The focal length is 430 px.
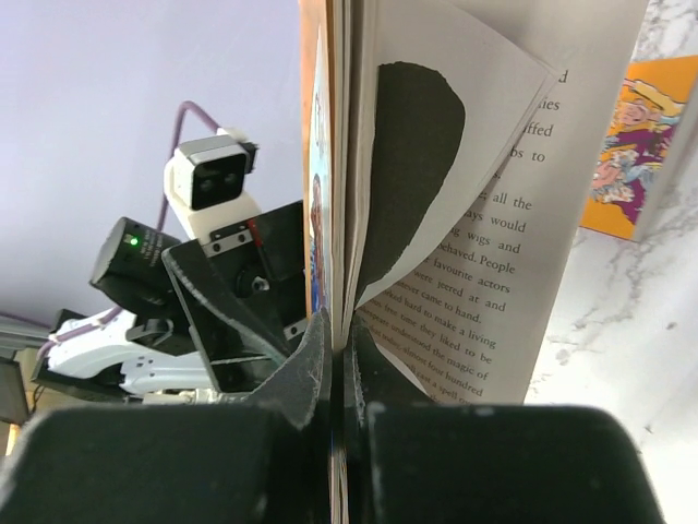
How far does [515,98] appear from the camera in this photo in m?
0.134

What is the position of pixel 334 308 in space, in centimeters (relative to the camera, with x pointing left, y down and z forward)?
(0.4, 1.3, 12.3)

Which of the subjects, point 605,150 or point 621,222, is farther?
point 605,150

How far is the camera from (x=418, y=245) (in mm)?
161

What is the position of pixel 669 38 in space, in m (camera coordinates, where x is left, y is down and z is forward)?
(-0.253, -0.176, 0.332)

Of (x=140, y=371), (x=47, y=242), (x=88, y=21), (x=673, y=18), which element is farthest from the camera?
(x=47, y=242)

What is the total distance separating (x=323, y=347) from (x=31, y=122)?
76.5 cm

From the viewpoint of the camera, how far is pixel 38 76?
627mm

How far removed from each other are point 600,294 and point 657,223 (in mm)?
65

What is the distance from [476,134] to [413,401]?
0.098 m

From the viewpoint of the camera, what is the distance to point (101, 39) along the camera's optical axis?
24.59 inches

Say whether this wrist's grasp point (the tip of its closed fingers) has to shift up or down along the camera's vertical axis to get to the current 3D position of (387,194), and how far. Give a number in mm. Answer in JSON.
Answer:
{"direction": "up", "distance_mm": 43}

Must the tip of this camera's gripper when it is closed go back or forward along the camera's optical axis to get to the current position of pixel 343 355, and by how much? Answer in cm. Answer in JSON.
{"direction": "back", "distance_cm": 4.4}

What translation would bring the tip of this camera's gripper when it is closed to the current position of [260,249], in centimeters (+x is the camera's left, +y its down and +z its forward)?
(5.8, -3.0, 14.4)

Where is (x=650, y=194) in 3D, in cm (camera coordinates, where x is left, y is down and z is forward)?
(-21.7, -4.9, 30.2)

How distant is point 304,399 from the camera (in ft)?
0.253

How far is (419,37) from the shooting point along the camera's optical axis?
0.135 metres

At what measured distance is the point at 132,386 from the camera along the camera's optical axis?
0.539 meters

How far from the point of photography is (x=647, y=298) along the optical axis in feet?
0.986

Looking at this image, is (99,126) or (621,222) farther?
(99,126)

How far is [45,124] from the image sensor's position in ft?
2.157

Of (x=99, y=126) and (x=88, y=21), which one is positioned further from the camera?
(x=99, y=126)

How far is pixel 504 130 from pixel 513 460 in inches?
5.01

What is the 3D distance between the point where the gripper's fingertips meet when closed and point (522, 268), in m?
0.067

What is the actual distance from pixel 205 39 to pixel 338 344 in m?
0.695

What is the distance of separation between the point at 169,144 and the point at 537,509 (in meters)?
0.786

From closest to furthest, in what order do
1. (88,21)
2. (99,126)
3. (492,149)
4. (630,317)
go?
(492,149) → (630,317) → (88,21) → (99,126)
